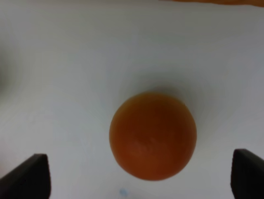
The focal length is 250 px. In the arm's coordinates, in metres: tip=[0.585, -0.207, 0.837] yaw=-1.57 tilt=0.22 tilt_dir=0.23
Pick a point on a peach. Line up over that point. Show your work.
Peach: pixel (152, 134)
Going straight down, the gripper lands at: (142, 129)
Error right in the picture: about 0.008 m
Error up in the picture: about -0.003 m
Picture right, in the arm's axes = (cos(yaw), sin(yaw)) = (cos(-1.57), sin(-1.57)) = (0.001, -1.000)
Picture up, in the arm's axes = (-sin(yaw), cos(yaw)) = (1.000, 0.001)
Move = error right * picture right + error up * picture up = 0.008 * (0.001, -1.000) + (-0.003) * (1.000, 0.001) = (-0.003, -0.008) m
Goal = tip + move = (0.585, -0.207) + (-0.003, -0.008) = (0.582, -0.215) m
Distance to move = sqrt((-0.003)^2 + (-0.008)^2) = 0.009 m
Lined up before moving (within 0.02 m)? 0.009 < 0.02, so yes
